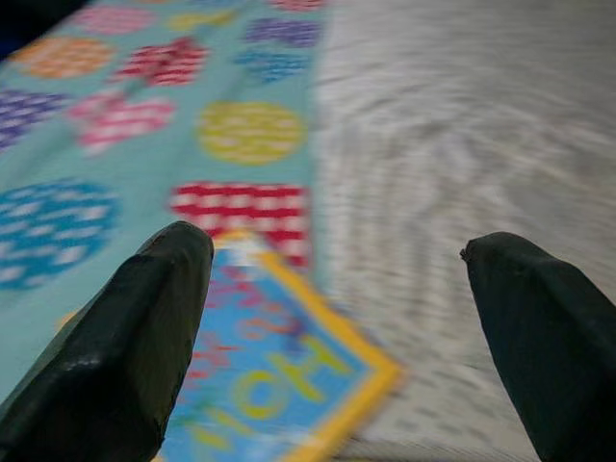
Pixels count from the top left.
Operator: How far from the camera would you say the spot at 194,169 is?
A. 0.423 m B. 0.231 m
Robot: A. 0.423 m
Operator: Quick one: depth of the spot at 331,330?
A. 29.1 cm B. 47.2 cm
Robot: A. 29.1 cm
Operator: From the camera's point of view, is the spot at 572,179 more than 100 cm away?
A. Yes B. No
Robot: B. No
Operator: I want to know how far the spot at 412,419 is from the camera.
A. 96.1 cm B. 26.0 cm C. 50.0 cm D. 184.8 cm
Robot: B. 26.0 cm
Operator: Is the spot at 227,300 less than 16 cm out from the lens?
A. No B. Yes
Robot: A. No
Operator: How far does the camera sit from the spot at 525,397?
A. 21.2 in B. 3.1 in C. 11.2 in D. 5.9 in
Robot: B. 3.1 in
